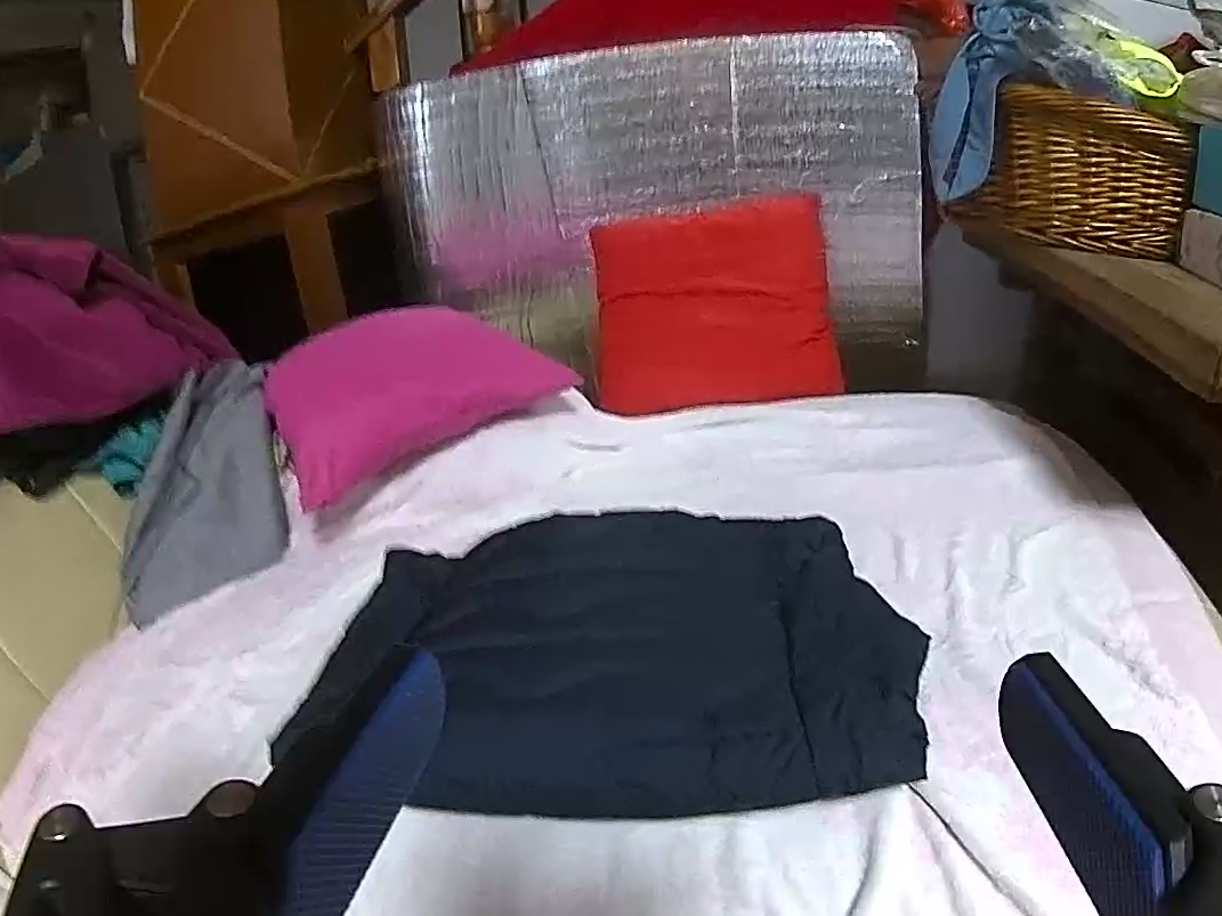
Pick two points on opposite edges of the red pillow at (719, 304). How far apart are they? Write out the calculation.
Physical size ~ 38.9 cm
Edge pixels: (598, 317), (827, 293)
Apparent size = sqrt((827 - 598)**2 + (317 - 293)**2) = 230 px
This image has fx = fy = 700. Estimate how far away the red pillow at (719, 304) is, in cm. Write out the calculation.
Depth = focal length * physical size / apparent size = 700 * 38.9 / 230 = 118.4 cm
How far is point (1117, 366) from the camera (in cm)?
104.4
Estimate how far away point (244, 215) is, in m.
0.97
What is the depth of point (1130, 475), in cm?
98.2
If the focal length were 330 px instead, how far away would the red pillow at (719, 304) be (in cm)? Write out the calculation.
Depth = focal length * physical size / apparent size = 330 * 38.9 / 230 = 55.8 cm
